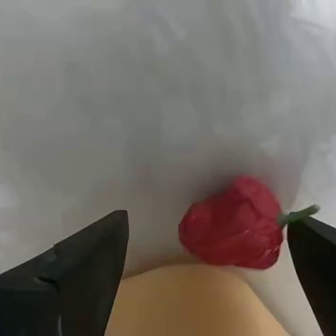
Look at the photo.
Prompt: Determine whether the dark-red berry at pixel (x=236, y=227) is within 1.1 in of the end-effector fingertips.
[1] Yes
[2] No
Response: [1] Yes

